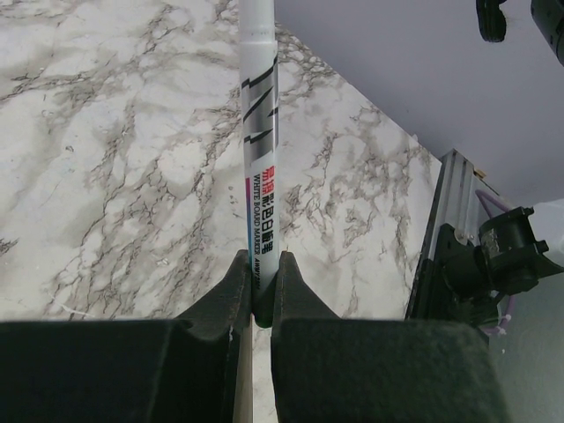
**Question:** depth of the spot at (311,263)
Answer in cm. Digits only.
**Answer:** 41.2

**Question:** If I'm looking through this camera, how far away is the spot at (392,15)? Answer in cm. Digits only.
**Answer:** 58.8

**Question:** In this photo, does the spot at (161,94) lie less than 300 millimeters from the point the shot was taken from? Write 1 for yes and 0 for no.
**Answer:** 0

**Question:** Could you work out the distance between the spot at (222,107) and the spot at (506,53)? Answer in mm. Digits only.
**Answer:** 473

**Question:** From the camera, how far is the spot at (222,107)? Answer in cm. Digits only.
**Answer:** 46.2

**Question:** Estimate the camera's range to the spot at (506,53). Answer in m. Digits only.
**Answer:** 0.560

